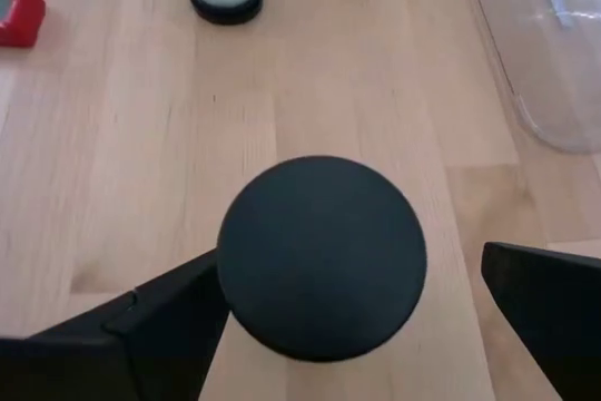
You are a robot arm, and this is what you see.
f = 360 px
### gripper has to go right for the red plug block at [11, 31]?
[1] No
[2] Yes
1

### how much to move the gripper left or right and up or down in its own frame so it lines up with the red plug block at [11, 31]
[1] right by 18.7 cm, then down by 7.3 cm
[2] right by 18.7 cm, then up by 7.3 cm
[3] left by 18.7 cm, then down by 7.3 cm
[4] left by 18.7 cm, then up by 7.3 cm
4

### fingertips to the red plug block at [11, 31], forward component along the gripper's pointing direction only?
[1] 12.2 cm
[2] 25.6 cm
1

